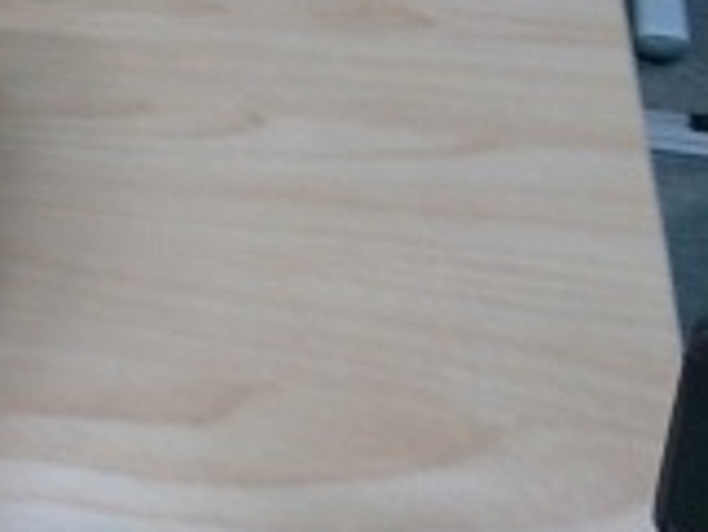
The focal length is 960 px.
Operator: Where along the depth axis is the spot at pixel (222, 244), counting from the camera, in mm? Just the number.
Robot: 238
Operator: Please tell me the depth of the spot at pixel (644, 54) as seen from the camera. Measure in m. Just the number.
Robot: 1.456
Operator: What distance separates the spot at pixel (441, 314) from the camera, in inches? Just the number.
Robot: 9.0
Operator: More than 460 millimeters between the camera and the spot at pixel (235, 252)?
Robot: No
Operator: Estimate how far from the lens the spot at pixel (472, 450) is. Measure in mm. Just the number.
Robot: 202
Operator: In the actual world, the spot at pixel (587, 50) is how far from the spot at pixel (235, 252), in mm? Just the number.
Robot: 142
